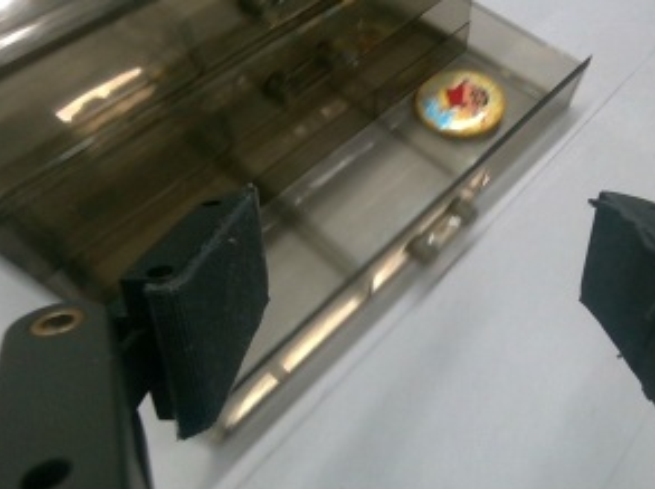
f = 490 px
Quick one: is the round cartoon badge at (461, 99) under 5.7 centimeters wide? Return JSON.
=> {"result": true}
